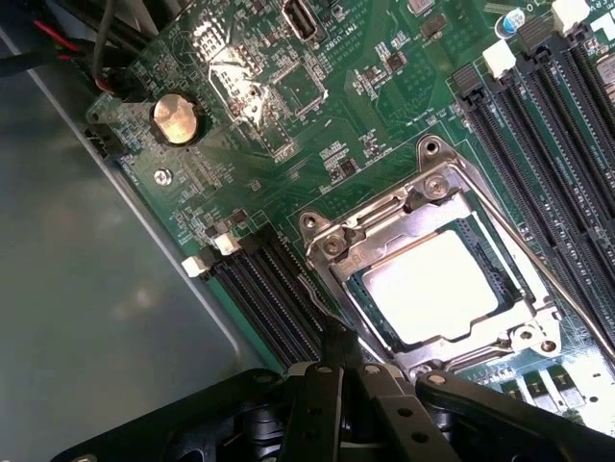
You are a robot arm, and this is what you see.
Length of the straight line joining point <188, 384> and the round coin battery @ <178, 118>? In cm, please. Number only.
10.7
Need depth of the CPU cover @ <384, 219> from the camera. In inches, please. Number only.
5.7
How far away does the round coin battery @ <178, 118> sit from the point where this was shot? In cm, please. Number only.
15.3
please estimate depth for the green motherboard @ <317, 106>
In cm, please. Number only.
14.3
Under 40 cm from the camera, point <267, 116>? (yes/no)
yes
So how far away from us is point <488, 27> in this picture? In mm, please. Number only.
122
